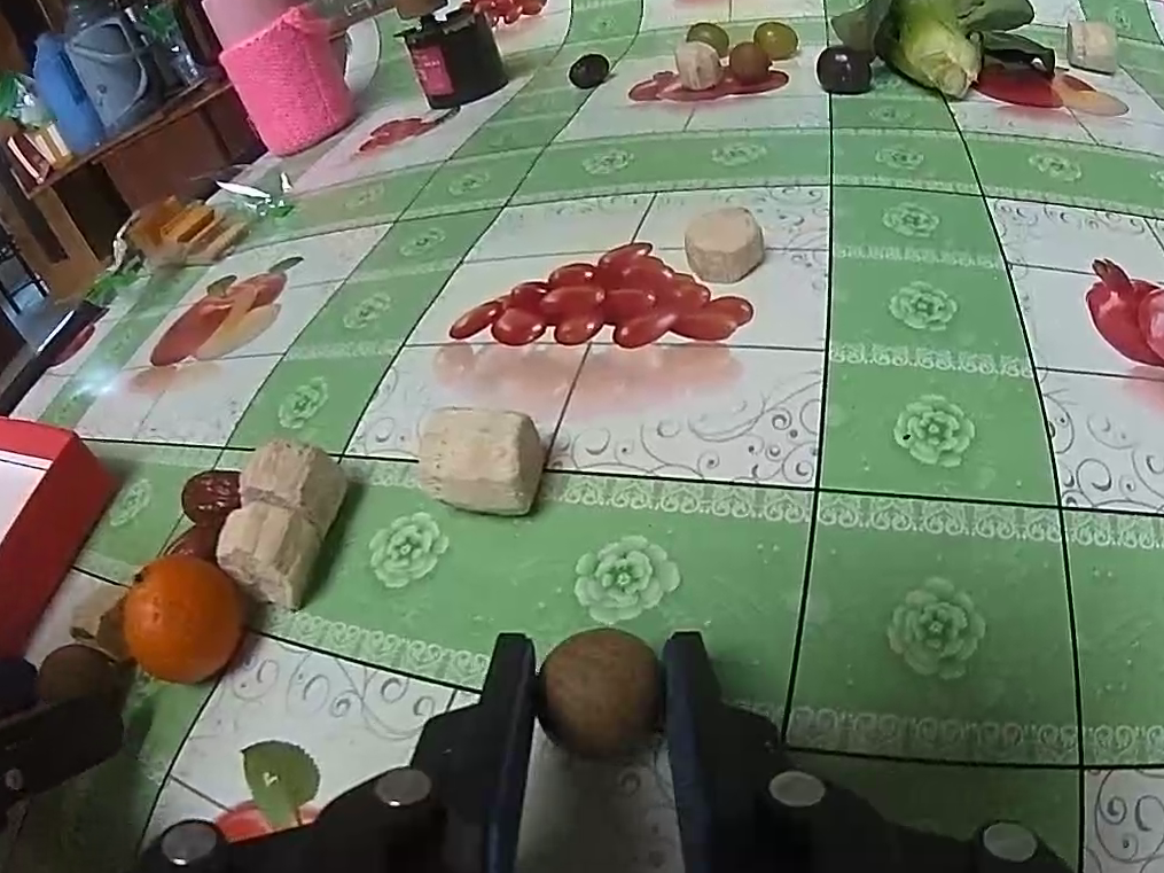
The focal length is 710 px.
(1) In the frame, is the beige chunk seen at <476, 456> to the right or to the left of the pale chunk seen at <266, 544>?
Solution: Right.
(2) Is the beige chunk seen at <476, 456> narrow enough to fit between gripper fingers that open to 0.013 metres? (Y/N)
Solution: N.
